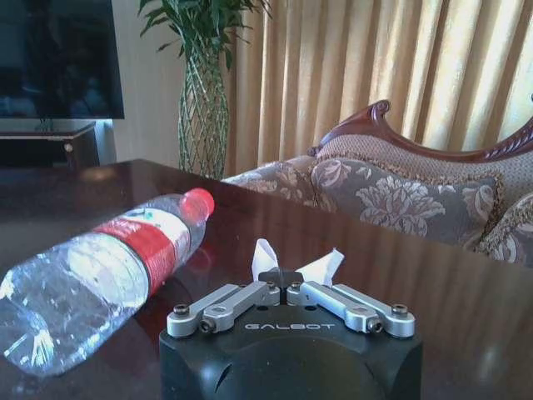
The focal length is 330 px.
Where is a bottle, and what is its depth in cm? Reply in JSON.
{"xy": [65, 299], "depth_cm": 16.3}
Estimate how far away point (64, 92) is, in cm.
195.3
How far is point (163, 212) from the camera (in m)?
0.249
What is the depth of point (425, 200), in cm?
118.5
